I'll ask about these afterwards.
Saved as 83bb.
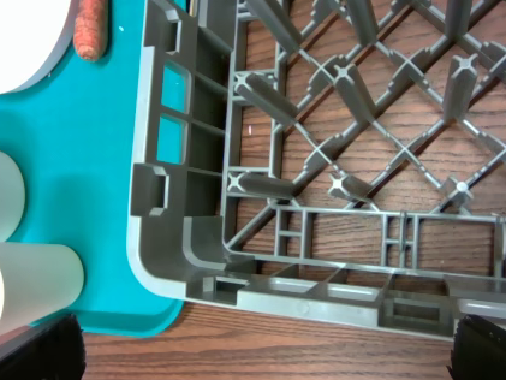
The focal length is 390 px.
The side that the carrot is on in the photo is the left.
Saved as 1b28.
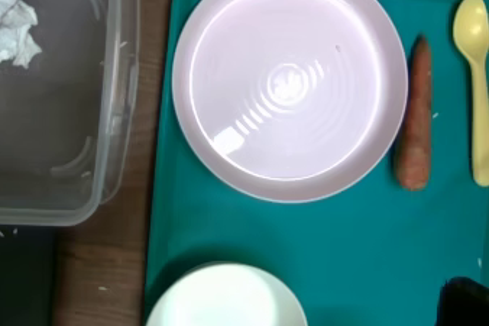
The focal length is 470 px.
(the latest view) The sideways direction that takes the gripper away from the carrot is left.
